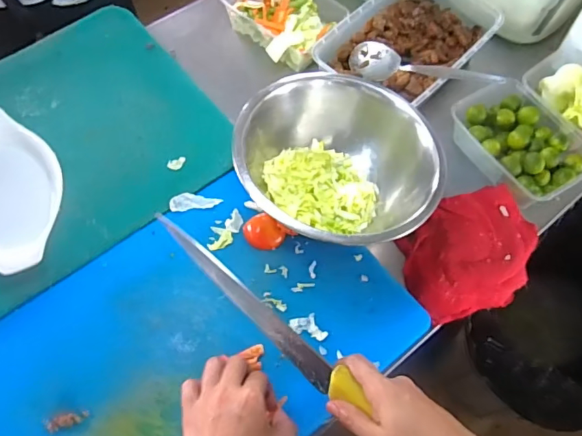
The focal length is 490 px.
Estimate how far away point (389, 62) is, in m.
0.647
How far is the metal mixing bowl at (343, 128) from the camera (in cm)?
56.0
